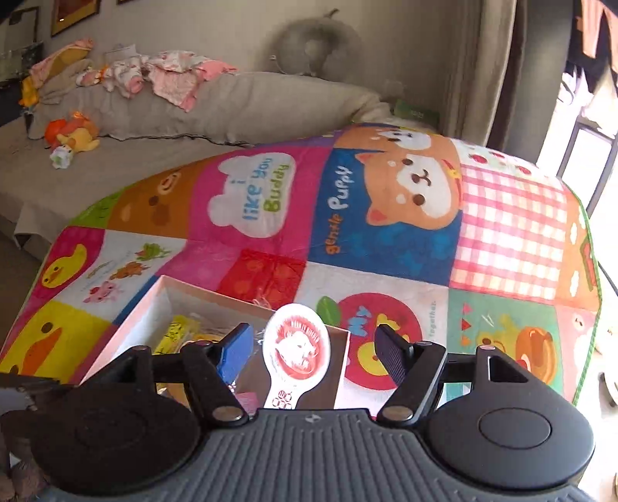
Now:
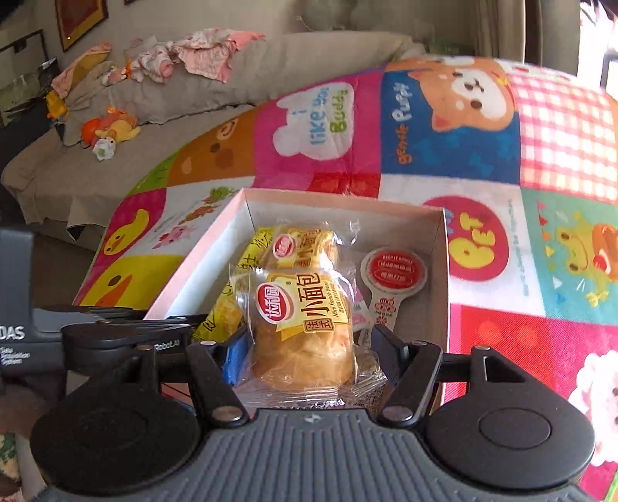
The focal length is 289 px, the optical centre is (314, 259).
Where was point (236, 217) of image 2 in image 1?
[154, 304]
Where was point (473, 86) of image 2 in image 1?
[421, 177]
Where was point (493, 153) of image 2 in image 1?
[426, 253]
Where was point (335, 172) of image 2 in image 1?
[262, 252]
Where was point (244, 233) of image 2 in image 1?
[162, 318]
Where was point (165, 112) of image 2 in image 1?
[126, 129]
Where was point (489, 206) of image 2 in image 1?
[411, 307]
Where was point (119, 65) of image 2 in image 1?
[96, 67]
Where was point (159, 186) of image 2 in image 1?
[99, 225]
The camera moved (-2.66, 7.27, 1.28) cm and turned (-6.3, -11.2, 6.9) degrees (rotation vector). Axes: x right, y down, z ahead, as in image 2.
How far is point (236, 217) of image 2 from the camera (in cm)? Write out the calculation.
In image 1: (154, 304)
Lens distortion: too large to triangulate
Depth by eye ≈ 27.1 cm
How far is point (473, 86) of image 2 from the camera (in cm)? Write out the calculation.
In image 1: (421, 177)
Lens distortion: too large to triangulate
Depth by eye ≈ 30.6 cm
